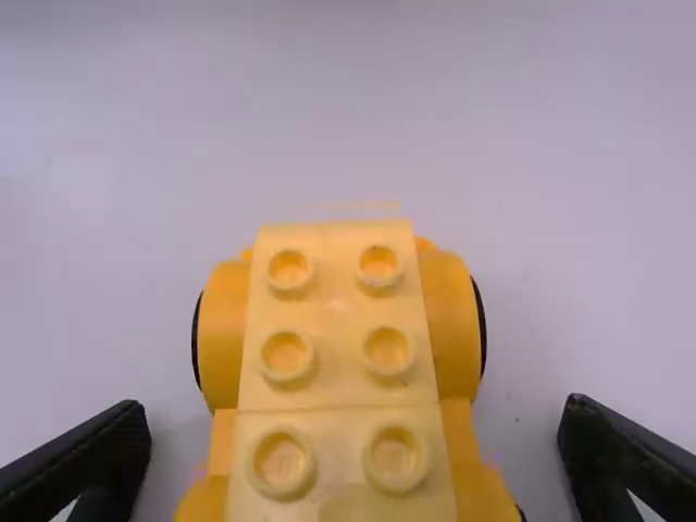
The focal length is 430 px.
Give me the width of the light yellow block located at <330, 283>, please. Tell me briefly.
For the light yellow block located at <330, 283>, the width is 3.1 cm.

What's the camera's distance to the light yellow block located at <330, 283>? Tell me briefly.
The light yellow block located at <330, 283> has a depth from the camera of 7.8 cm.

